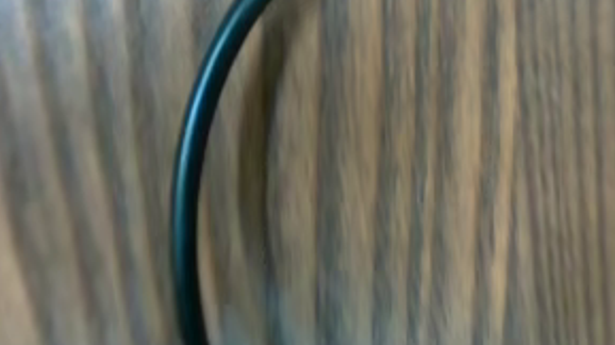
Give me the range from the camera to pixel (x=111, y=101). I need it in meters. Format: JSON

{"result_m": 0.097}

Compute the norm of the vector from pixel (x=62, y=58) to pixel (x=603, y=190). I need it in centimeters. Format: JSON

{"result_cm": 7.9}

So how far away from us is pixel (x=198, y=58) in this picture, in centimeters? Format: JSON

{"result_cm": 9.5}

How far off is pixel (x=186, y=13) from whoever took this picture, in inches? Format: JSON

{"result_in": 3.6}

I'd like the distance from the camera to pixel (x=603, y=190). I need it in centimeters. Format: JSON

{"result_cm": 10.0}

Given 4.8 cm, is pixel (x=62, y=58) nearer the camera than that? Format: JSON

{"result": false}

